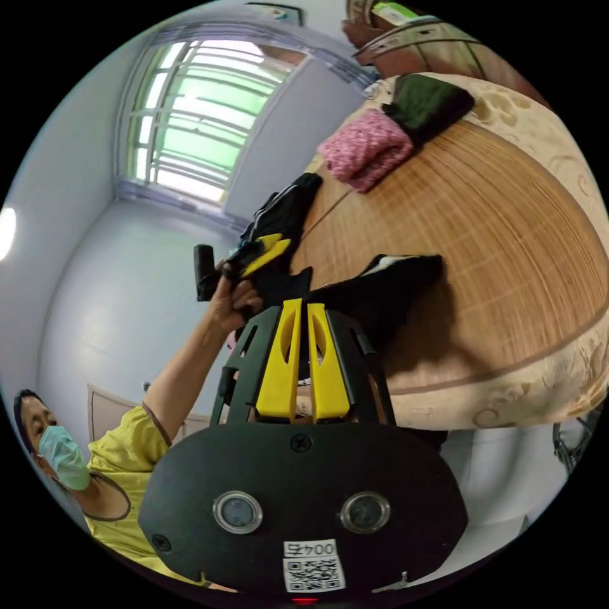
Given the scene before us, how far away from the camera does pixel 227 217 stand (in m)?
2.78

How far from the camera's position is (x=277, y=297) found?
95.9 centimetres

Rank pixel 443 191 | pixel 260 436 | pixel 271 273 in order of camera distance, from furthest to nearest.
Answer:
pixel 271 273, pixel 443 191, pixel 260 436

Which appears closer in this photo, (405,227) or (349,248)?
(405,227)

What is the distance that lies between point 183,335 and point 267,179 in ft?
8.45

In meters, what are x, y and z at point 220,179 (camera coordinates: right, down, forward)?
(-1.469, -2.201, 2.328)

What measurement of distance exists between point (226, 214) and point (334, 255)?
9.854 ft

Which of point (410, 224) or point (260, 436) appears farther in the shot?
point (410, 224)

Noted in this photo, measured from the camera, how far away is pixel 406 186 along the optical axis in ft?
1.47

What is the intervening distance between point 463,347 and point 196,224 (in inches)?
145.48

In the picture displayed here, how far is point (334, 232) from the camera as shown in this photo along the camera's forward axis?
75.0 centimetres

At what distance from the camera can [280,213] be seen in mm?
1051

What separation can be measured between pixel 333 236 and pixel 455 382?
0.70m

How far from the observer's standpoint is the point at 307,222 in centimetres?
102.0

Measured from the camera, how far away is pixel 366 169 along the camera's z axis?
525 millimetres

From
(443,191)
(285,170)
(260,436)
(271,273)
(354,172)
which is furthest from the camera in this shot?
(285,170)

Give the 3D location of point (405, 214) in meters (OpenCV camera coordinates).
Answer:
(0.297, -0.280, 0.436)

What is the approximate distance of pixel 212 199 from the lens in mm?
2651

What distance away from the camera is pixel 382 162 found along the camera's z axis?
483 millimetres

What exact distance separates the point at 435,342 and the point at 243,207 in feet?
10.73

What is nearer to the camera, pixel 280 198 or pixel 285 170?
pixel 280 198

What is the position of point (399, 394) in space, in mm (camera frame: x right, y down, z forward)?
(204, 189, 330)

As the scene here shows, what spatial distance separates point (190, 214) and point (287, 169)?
6.545ft
